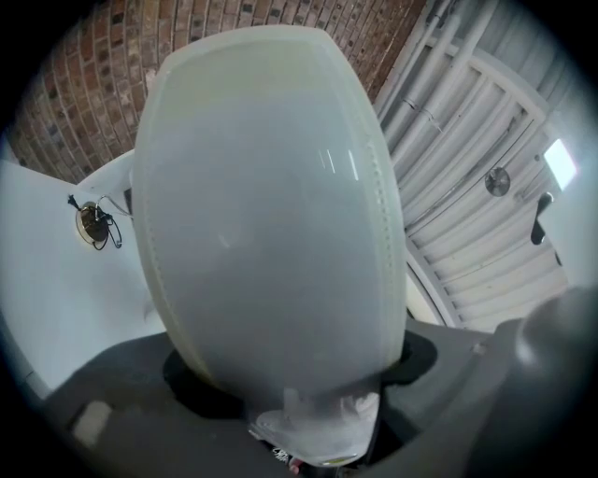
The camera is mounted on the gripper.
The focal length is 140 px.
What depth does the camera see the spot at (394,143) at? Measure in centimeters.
About 87.2 cm
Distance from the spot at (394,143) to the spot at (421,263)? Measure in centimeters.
About 123.9 cm
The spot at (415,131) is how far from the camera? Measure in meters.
About 0.679 m
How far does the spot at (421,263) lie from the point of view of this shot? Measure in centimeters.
About 125.8 cm
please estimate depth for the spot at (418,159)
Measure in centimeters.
About 100.7 cm
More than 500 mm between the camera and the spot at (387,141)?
Yes
